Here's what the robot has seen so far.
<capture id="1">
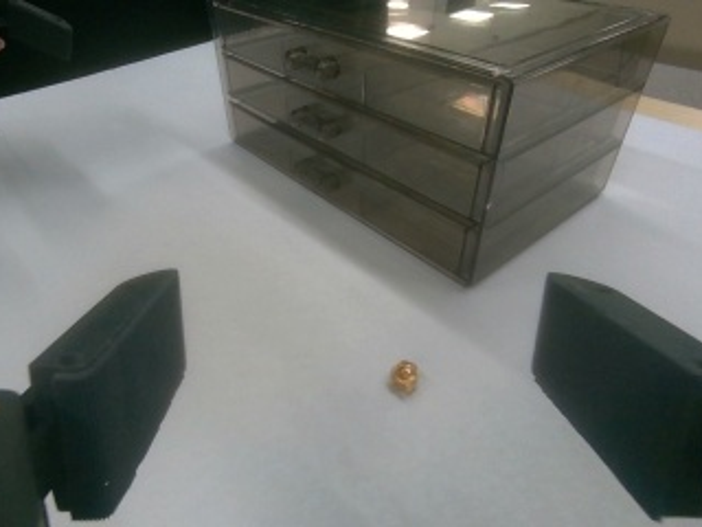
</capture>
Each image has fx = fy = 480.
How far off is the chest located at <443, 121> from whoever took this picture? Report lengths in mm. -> 210
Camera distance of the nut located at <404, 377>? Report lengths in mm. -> 198
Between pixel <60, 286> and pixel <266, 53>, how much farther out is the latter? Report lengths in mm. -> 42
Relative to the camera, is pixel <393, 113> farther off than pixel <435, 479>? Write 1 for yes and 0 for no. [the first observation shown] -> 1
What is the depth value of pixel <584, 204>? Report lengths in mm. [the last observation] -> 294
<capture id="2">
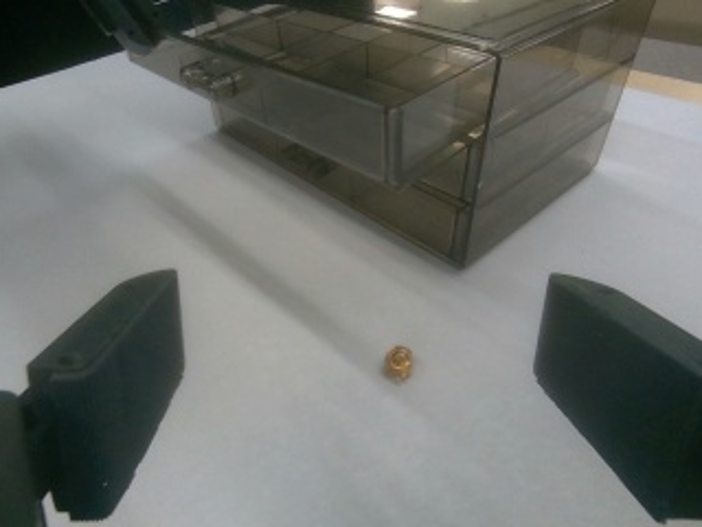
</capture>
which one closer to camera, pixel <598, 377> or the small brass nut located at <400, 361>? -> pixel <598, 377>
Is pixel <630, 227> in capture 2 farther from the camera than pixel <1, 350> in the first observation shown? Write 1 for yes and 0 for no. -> 1
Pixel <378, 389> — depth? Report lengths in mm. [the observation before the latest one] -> 198
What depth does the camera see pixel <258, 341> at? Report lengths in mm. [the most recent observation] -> 209
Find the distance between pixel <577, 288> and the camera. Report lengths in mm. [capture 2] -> 88
